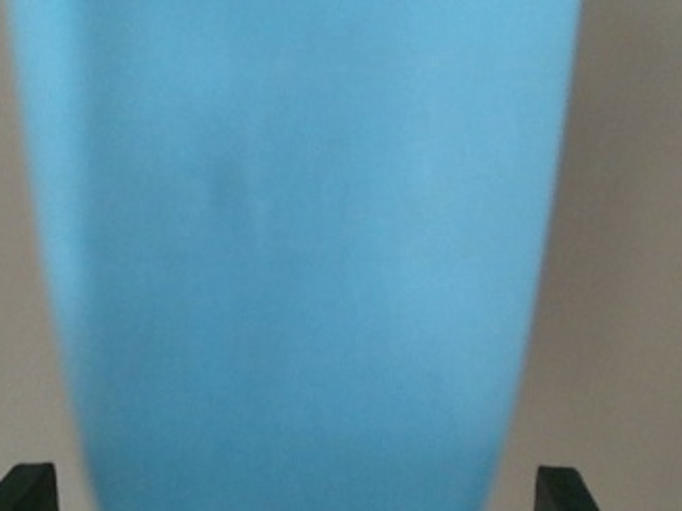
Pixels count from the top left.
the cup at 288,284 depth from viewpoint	4.8 in
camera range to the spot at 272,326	4.8 in
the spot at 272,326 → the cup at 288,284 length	0.3 in
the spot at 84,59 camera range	4.7 in
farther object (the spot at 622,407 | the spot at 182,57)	The spot at 622,407
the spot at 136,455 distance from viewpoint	5.2 in
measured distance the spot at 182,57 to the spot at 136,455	2.5 in
